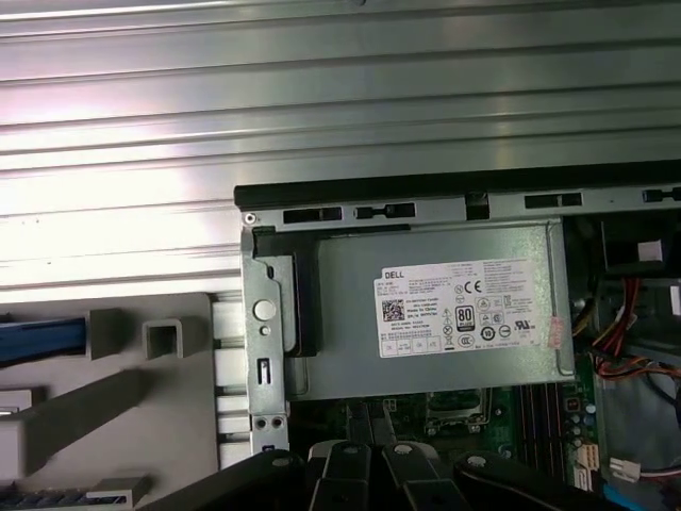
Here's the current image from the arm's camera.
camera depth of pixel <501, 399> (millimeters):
338
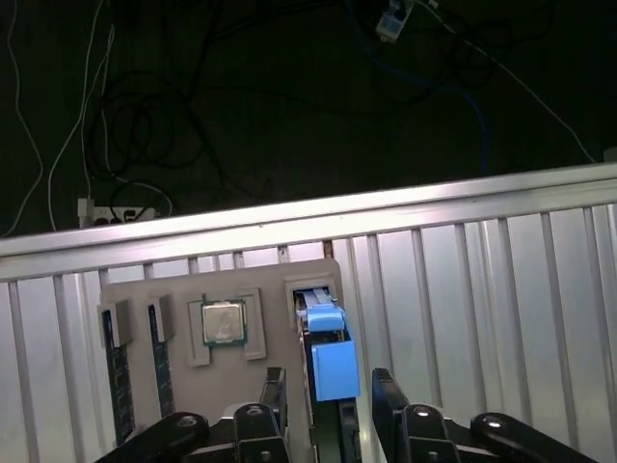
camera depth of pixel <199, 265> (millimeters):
335
